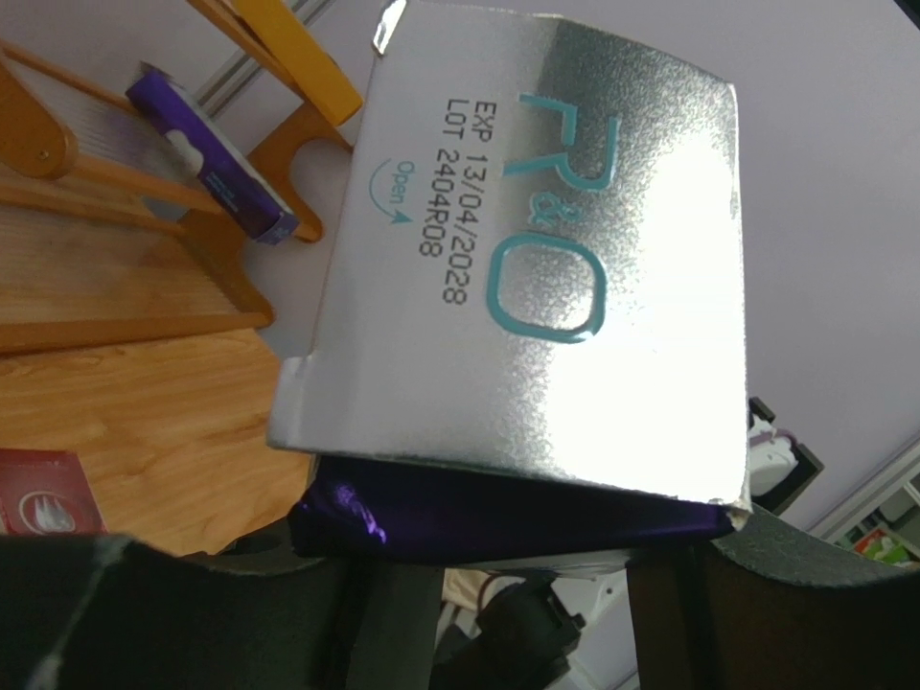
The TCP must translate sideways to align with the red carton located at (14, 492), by 294 mm left.
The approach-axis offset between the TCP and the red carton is 76 mm.
